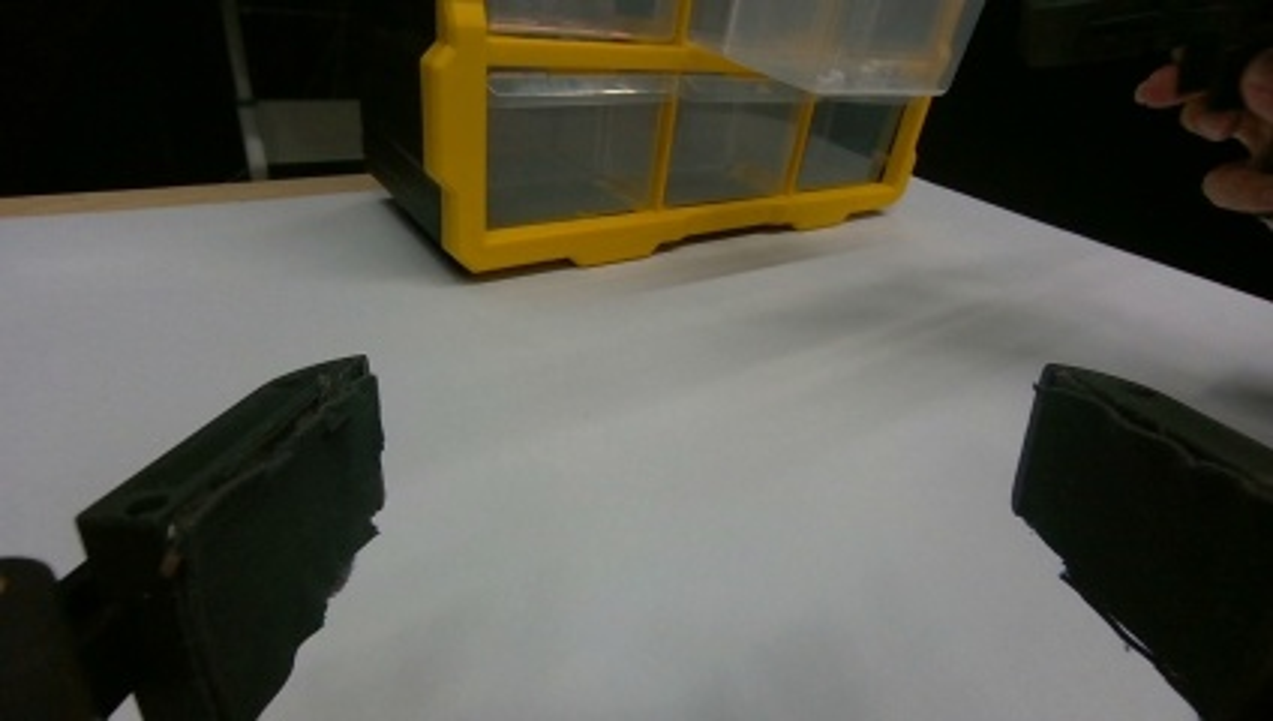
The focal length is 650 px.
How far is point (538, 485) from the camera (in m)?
0.229
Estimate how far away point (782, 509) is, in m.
0.235
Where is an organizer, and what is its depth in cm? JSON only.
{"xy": [577, 142], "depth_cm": 35.5}
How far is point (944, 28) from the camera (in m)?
0.336
